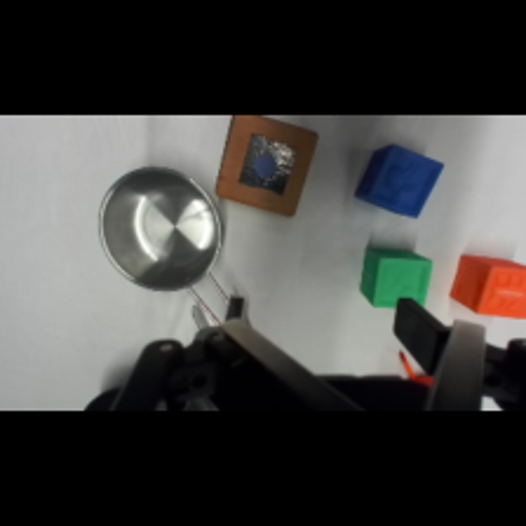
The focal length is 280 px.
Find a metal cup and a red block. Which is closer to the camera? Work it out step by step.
Metal cup: pixel (160, 226), depth ≈ 35.5 cm
Red block: pixel (491, 285), depth ≈ 30.5 cm
Compare the depths: 30.5 < 35.5
Closer: red block
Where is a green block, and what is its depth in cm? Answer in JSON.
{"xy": [395, 275], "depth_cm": 31.1}
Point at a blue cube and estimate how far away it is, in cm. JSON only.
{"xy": [400, 179], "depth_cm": 28.5}
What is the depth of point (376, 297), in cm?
31.7
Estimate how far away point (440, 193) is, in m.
0.332
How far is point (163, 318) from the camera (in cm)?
39.0
